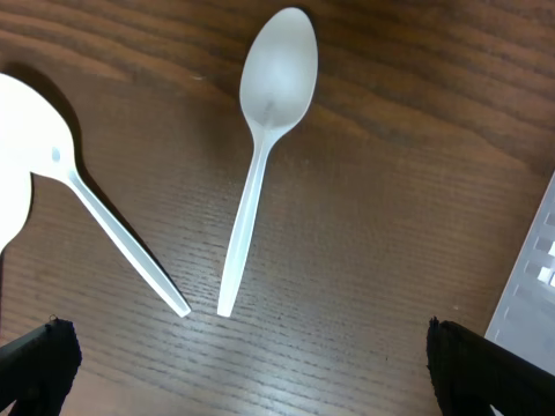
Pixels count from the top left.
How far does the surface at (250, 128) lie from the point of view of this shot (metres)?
0.20
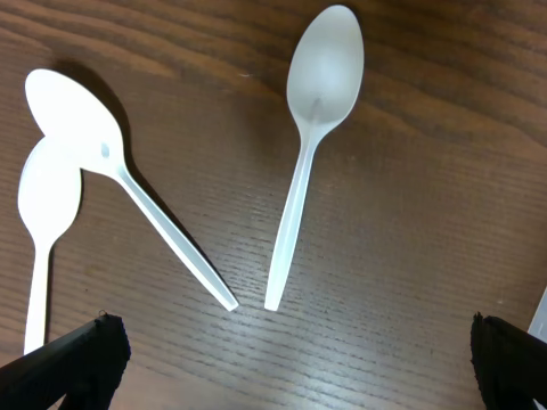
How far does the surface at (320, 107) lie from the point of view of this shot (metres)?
0.19
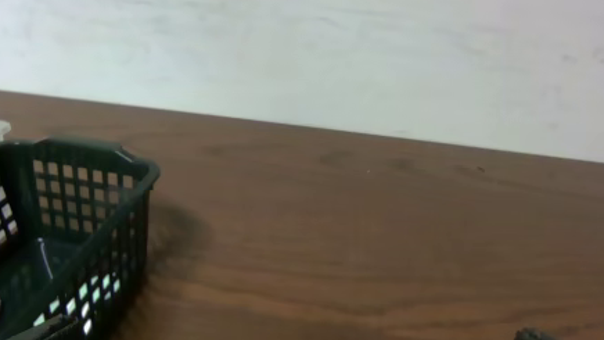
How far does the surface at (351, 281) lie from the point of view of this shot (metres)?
0.36
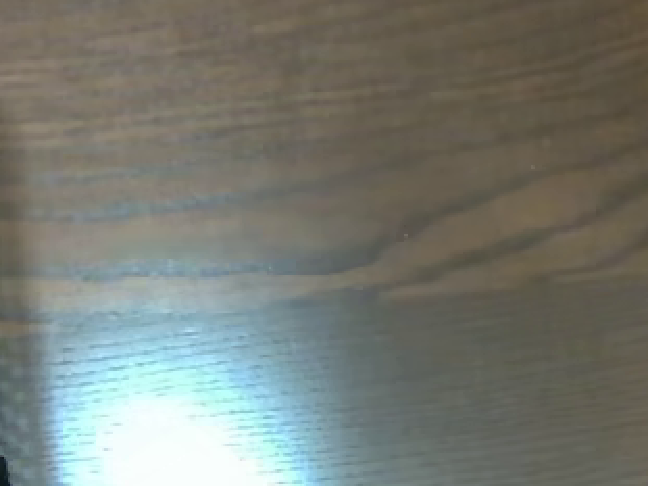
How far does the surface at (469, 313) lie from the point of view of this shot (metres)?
0.30
